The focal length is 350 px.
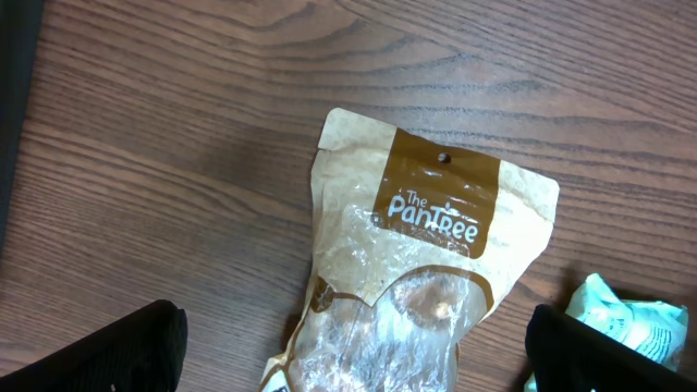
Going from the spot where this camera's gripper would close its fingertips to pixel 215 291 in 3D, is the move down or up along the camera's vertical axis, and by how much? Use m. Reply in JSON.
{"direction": "down", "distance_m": 0.032}

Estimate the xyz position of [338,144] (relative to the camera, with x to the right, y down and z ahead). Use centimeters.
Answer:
(-0.8, -3.3, 21.9)

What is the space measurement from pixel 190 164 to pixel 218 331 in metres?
0.12

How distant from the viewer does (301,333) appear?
0.723ft

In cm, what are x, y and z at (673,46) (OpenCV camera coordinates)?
(19.7, -9.2, 21.4)

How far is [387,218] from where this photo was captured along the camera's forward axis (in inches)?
8.15

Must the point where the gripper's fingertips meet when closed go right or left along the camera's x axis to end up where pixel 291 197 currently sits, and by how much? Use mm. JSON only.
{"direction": "left", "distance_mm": 38}

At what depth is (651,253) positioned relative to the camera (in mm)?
238

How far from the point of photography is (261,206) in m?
0.23

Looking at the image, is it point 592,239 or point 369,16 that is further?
point 592,239

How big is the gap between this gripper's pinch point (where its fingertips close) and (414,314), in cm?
13.1

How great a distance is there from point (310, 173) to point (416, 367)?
139 millimetres

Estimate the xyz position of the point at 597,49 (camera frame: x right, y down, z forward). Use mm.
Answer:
(151, -90, 214)

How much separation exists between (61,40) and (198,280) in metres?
0.17

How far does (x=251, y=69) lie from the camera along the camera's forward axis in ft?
0.72

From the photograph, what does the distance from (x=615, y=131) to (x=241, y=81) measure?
0.24m

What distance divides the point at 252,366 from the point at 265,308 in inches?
1.89

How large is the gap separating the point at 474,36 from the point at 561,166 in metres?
0.10

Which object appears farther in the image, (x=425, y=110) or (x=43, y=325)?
(x=43, y=325)

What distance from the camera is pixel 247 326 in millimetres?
252

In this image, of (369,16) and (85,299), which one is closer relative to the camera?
(369,16)

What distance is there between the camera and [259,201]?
23.4 cm

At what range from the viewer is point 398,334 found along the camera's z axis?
8.59 inches

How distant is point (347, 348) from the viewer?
8.74 inches

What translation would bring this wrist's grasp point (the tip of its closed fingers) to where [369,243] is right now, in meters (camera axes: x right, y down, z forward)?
(0.012, -0.006, 0.114)
